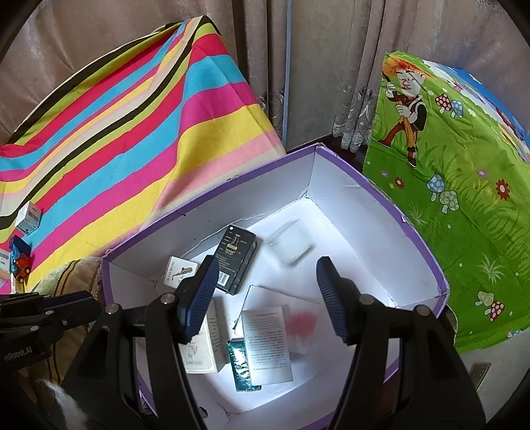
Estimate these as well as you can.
* **grip width for the blurred white carton (m):** 0.059
* **straight-line distance the blurred white carton at (291, 245) to the purple box at (411, 228) (m):** 0.162
